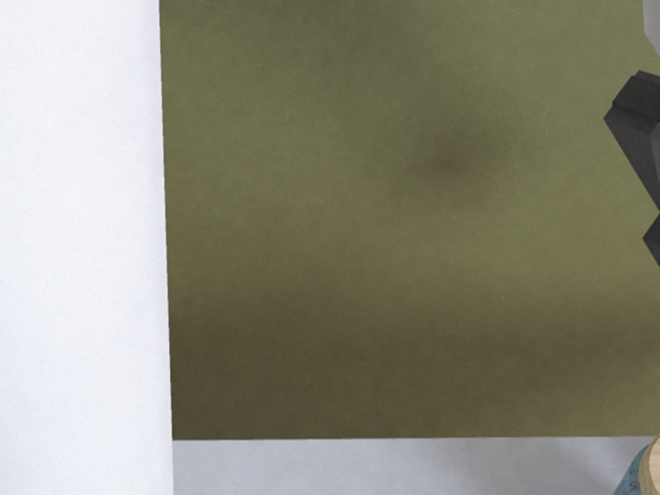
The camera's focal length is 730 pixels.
**Question:** Which is closer to where the photo was taken from, pixel 96,403 or pixel 368,305?
A. pixel 368,305 B. pixel 96,403
**Answer:** B

**Question:** What's the camera's distance to pixel 20,413?
A. 17.9 centimetres B. 164.7 centimetres C. 78.6 centimetres D. 37.6 centimetres
**Answer:** A

**Question:** Straight-line distance, pixel 15,265 to pixel 96,403?
A. 3.6 centimetres B. 2.3 centimetres C. 5.6 centimetres D. 1.5 centimetres
**Answer:** C

**Question:** closest to cam between pixel 651,453 and pixel 15,265?
A. pixel 15,265 B. pixel 651,453
**Answer:** A

**Question:** I'd like the distance from the camera to pixel 621,491.
A. 103.3 centimetres B. 66.4 centimetres C. 42.6 centimetres D. 160.9 centimetres
**Answer:** C

